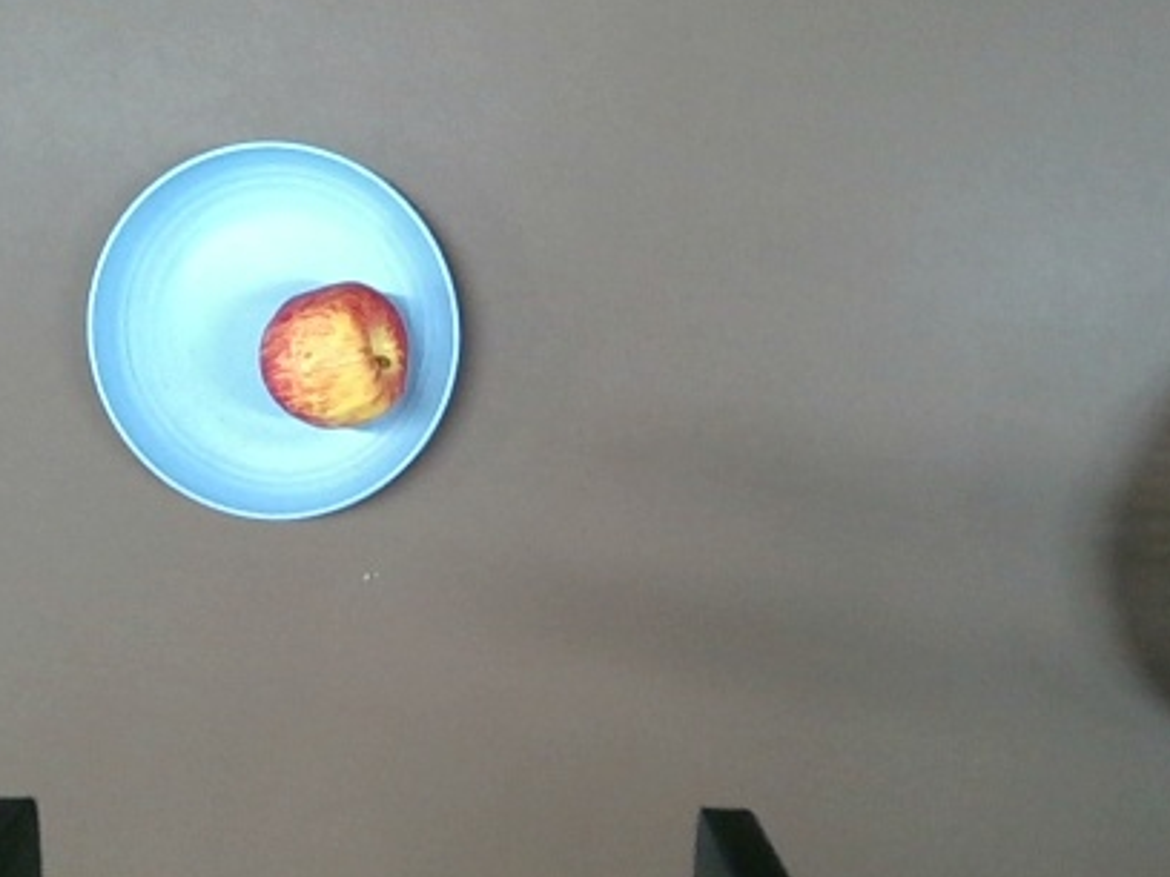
How wide do my fingers need to spread to hold the apple @ [339, 356]?
=> Best guess: 2.9 inches.
How distant is the apple @ [339, 356] from the blue plate @ [184, 296]?
=> That's roughly 4.7 inches.
How far is the apple @ [339, 356] from me, looking through this camera?
=> About 21.2 inches from the camera.
